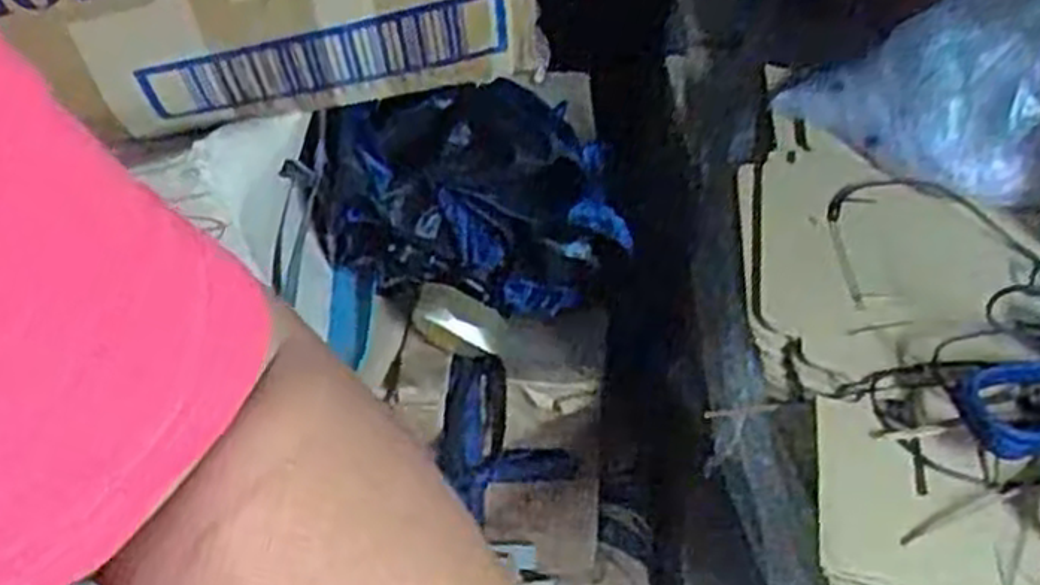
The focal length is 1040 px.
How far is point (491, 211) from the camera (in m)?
0.52
